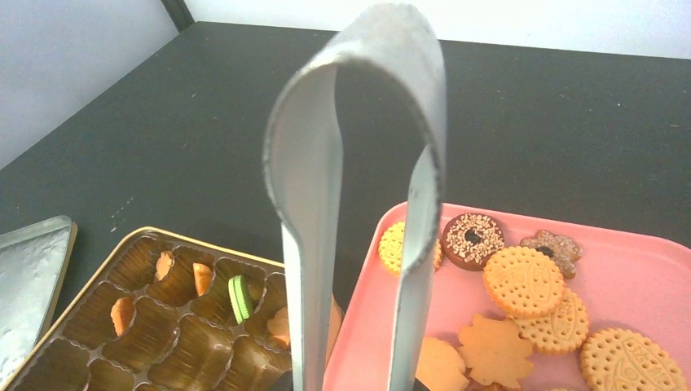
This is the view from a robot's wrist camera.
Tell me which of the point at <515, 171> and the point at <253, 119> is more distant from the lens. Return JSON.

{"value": "point at <253, 119>"}

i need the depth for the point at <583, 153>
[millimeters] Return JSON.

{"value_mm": 305}

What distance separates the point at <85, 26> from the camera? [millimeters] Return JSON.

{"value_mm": 592}

